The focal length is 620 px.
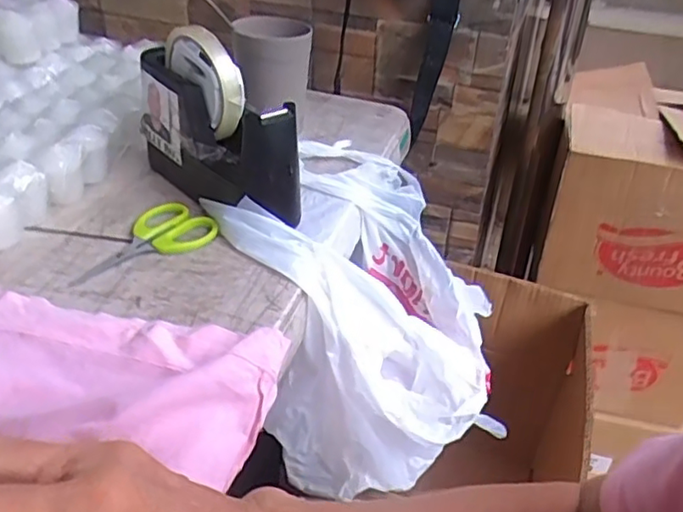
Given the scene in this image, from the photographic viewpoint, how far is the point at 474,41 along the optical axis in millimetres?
775

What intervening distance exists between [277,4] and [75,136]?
0.424m

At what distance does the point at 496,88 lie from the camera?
0.793m

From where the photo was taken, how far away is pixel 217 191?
520 millimetres

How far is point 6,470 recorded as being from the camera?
23.5cm

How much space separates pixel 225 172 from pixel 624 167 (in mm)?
489

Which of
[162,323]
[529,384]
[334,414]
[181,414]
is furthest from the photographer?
[529,384]

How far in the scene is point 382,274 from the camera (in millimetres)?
616

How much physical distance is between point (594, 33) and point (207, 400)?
3.926ft

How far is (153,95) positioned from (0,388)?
0.930 ft

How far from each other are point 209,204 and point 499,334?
44.7cm

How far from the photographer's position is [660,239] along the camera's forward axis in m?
0.772

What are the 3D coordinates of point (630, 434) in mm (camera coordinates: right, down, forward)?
(457, 283, 955)

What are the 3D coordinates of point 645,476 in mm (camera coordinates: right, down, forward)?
(141, 103, 280)

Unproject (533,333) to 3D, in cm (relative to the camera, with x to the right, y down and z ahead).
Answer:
(24.8, 10.0, 78.8)

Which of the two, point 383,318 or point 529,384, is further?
point 529,384

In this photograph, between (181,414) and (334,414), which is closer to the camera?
(181,414)

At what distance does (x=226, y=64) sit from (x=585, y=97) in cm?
57.8

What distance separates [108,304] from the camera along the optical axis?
0.436 meters

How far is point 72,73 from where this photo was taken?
2.261 feet

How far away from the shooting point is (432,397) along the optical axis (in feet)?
1.665

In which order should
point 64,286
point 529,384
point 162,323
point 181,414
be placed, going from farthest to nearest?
point 529,384 > point 64,286 > point 162,323 > point 181,414

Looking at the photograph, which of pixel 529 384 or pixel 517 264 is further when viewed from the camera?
pixel 517 264
